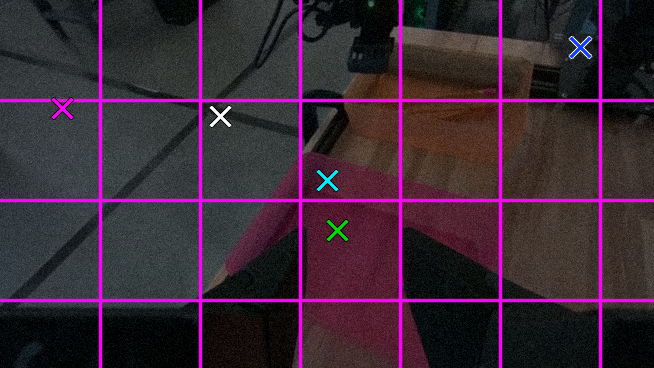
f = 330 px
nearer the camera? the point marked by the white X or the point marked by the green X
The point marked by the green X.

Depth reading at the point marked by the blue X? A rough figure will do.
0.6 m.

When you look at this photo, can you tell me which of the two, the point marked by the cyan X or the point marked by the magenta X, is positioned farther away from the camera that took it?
The point marked by the magenta X.

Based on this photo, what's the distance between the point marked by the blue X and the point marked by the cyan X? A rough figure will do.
0.5 m.

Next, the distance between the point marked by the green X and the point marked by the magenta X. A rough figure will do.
3.0 m.

